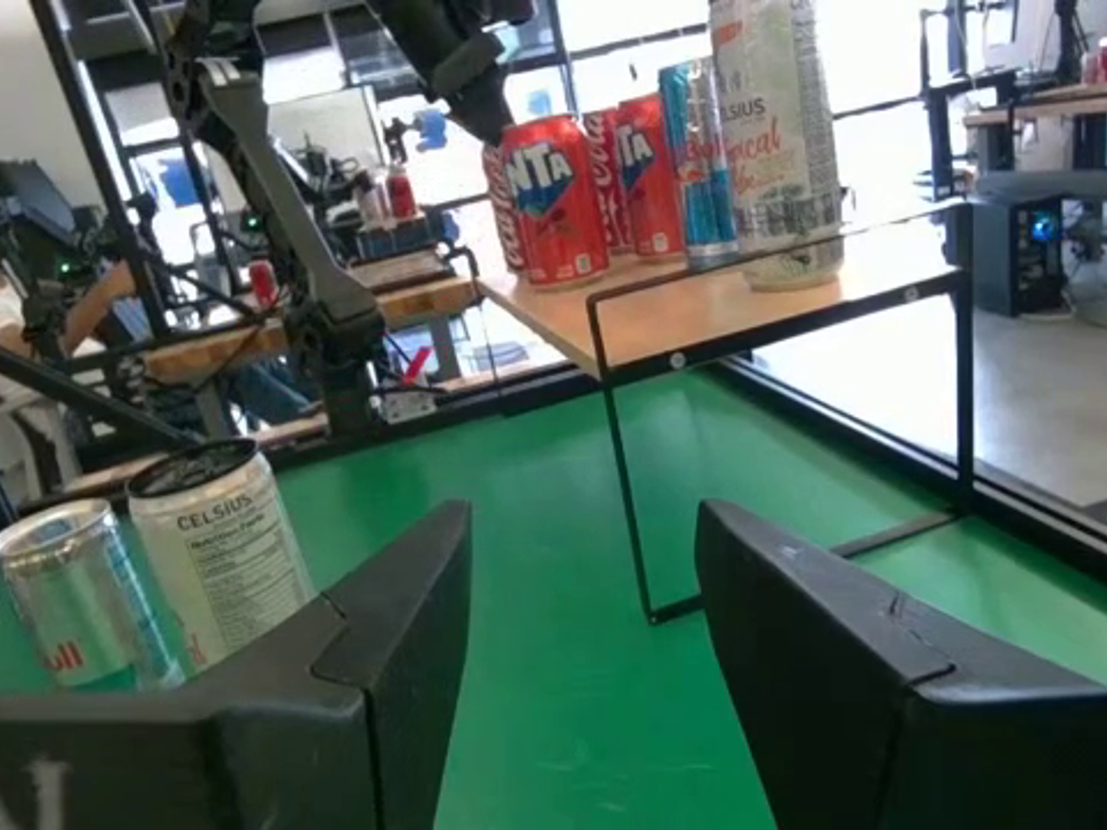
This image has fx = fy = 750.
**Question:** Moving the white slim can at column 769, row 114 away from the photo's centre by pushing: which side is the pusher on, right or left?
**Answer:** left

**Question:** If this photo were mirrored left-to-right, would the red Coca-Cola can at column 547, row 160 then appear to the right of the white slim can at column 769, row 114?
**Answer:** yes

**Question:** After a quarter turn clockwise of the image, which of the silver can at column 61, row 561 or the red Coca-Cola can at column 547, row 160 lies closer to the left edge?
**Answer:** the silver can

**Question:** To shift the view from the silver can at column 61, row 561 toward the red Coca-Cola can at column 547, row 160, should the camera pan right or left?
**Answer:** right

